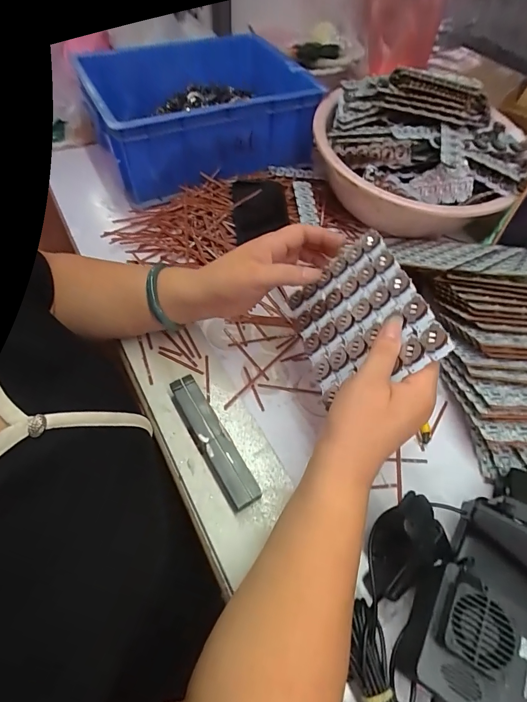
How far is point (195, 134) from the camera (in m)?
0.577
